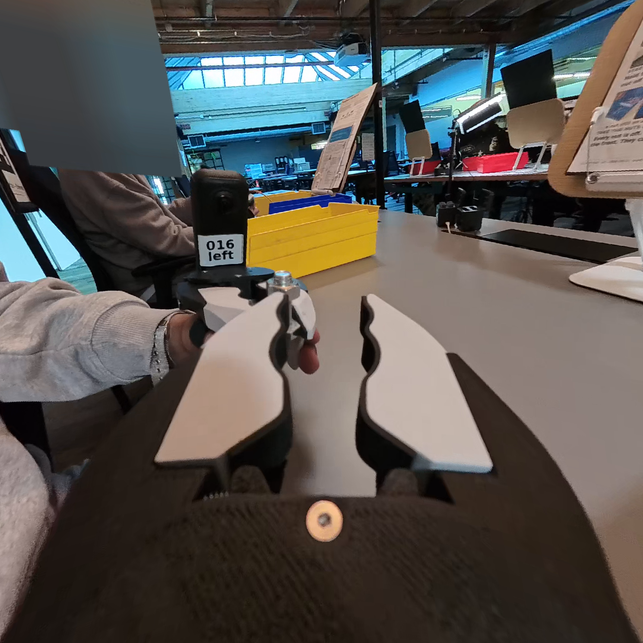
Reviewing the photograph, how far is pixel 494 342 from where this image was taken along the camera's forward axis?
0.326 metres

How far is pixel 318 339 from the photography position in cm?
22.6

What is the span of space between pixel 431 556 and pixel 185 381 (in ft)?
0.223

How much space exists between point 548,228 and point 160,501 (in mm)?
869

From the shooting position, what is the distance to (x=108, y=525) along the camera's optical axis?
54mm

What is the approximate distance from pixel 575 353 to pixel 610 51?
0.385 metres

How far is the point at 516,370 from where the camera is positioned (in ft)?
0.927

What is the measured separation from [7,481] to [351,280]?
0.479 meters

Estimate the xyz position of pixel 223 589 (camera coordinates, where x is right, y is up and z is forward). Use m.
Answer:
(-0.014, -0.038, 0.044)

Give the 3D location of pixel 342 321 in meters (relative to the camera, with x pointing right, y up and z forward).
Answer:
(0.029, 0.001, 0.414)

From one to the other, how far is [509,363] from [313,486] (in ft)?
0.717

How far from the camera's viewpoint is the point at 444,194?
2.403m

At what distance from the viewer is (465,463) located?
0.211 feet

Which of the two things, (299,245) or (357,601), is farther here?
(299,245)

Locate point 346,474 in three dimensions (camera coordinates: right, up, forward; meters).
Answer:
(0.018, -0.107, 0.215)

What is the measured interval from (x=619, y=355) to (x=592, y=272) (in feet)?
0.739

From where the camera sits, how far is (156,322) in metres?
0.310

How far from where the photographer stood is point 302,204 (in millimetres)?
1060

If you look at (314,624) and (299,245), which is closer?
(314,624)

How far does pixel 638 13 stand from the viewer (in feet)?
1.097
